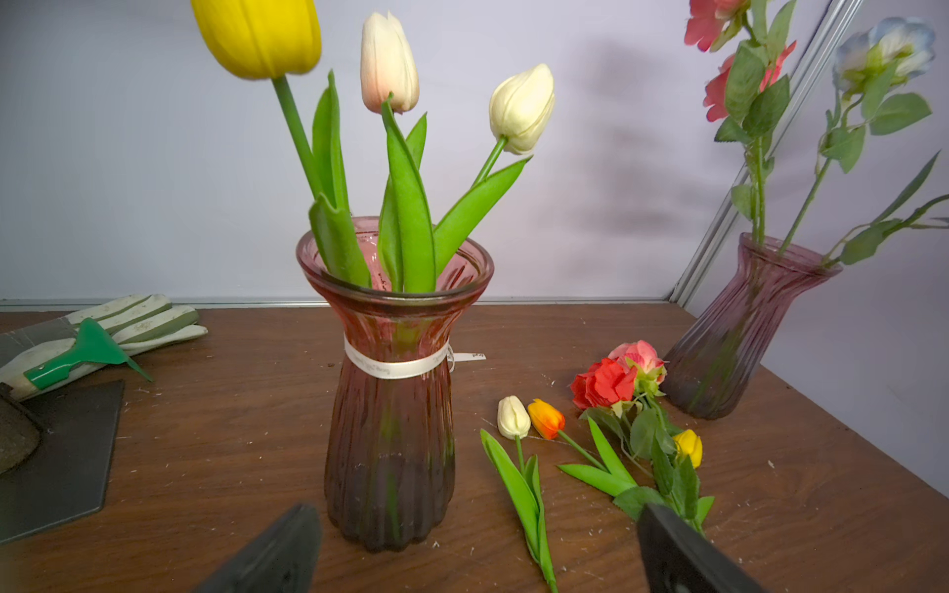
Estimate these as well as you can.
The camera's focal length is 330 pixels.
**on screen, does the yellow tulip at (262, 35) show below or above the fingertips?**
above

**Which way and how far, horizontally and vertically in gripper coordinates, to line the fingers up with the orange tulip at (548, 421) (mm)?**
right by 82, then down by 172

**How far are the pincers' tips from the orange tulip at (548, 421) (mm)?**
291

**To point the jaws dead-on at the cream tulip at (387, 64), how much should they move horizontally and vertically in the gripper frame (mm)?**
left by 48, then up by 123

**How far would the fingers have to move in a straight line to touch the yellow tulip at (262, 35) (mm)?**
142

